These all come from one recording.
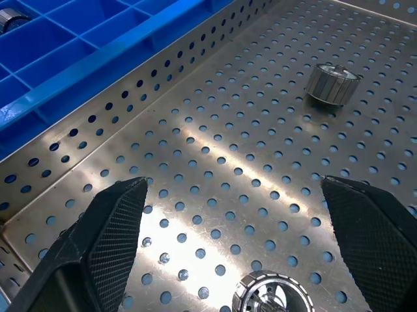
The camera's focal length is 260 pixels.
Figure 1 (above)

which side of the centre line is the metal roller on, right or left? right
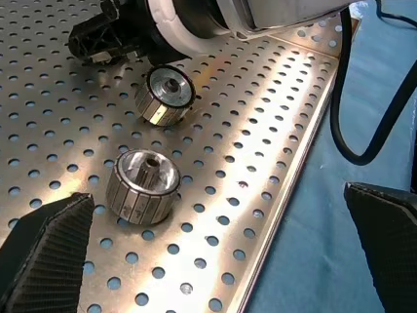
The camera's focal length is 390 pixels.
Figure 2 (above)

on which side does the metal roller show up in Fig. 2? left
